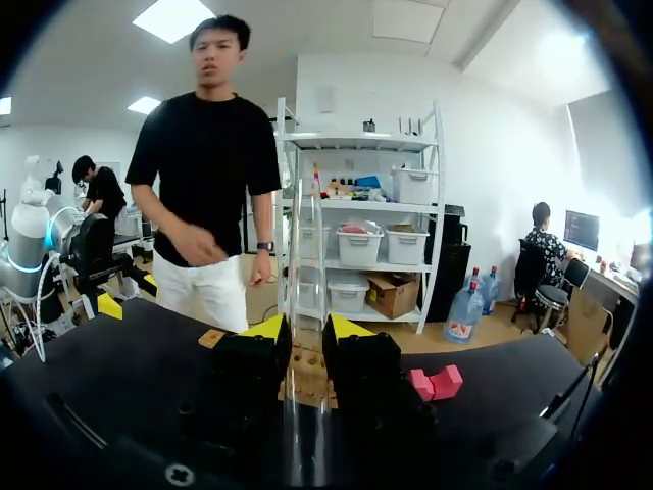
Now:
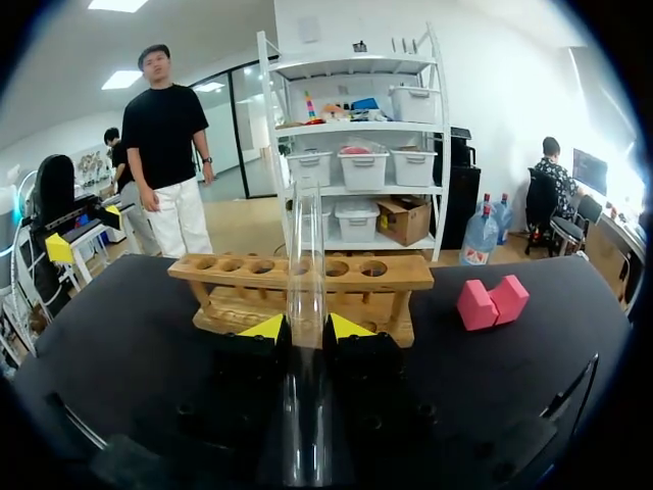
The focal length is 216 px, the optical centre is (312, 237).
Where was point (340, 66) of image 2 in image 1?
[349, 142]
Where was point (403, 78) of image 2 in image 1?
[406, 156]
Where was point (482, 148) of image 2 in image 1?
[474, 223]
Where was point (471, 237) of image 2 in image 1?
[456, 311]
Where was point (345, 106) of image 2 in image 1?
[349, 182]
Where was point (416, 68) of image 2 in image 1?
[419, 147]
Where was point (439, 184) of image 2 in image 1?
[428, 262]
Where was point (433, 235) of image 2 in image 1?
[419, 309]
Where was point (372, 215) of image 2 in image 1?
[362, 289]
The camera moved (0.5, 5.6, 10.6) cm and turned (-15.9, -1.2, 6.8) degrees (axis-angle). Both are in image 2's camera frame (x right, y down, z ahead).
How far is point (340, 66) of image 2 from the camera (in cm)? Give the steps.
In image 1: (349, 142)
Lens distortion: too large to triangulate
Depth: about 116.8 cm
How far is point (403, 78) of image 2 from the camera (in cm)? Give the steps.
In image 1: (406, 156)
Lens distortion: too large to triangulate
Depth: about 128.3 cm
